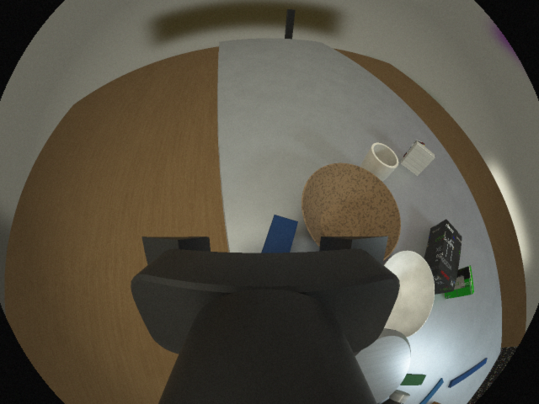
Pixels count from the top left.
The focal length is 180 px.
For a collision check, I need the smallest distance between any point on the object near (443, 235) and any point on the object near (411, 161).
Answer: 12.3 centimeters
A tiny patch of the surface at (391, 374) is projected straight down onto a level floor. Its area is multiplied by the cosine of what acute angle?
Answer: 0 degrees
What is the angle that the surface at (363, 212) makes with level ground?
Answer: 51 degrees
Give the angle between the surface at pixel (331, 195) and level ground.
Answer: 51 degrees
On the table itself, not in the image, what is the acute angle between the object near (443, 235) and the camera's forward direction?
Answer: 35 degrees
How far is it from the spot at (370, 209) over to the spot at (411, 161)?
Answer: 19.0 centimeters
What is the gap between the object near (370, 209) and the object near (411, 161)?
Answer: 16.0 centimeters
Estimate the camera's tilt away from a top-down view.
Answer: 28 degrees
